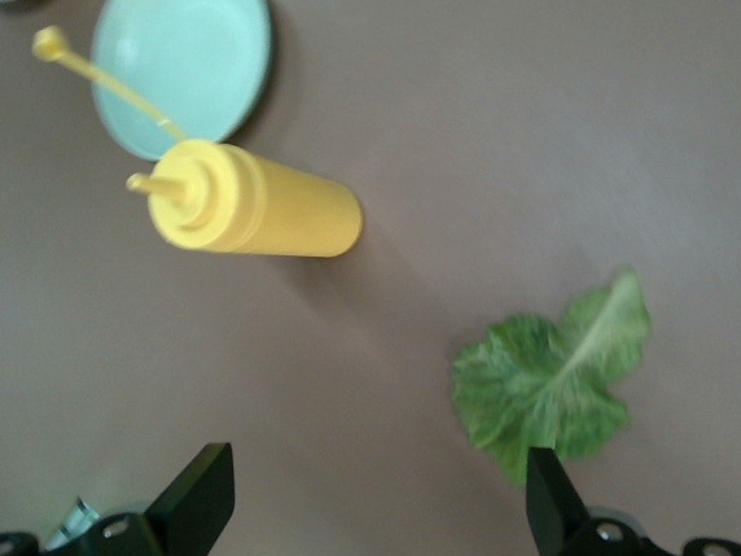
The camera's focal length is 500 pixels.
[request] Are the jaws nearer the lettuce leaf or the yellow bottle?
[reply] The yellow bottle.
